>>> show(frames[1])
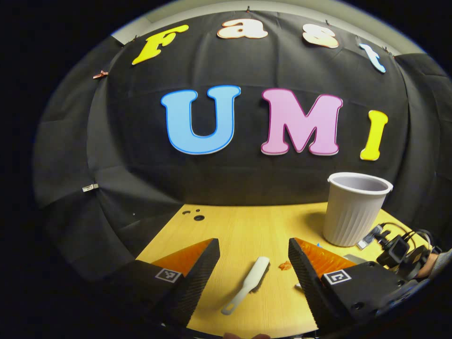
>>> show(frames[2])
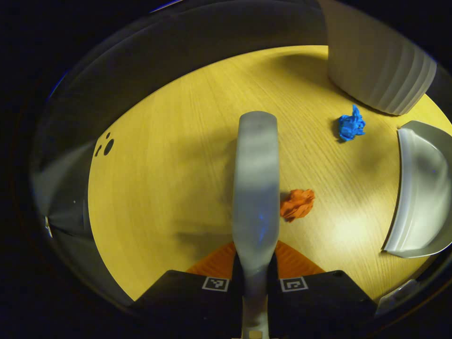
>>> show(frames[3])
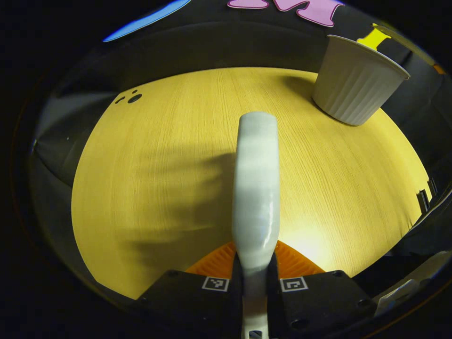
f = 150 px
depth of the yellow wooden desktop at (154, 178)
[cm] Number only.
22.1

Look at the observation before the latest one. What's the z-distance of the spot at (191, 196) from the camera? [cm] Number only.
17.9

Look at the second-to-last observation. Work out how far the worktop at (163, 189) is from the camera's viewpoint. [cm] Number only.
19.7

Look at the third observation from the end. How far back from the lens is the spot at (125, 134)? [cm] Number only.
66.3

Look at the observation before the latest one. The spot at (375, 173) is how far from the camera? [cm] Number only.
11.8

